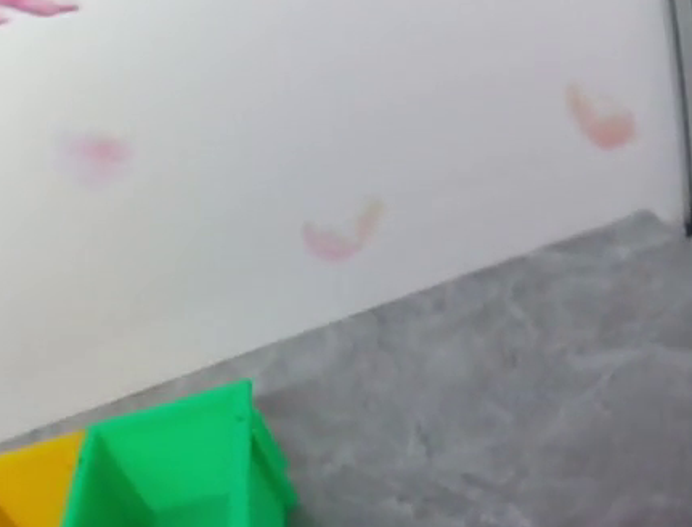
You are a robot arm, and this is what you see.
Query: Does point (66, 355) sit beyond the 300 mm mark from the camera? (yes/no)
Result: yes
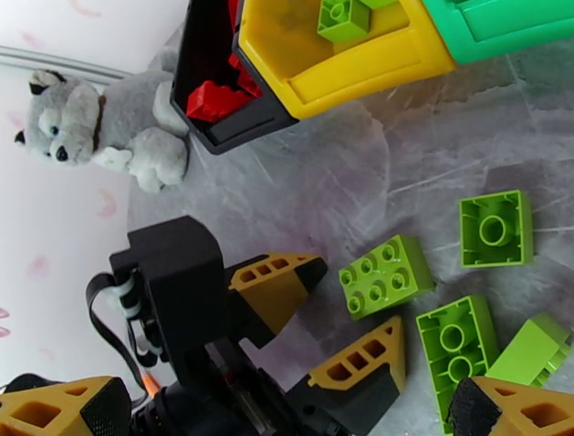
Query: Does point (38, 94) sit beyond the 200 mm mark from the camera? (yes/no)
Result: yes
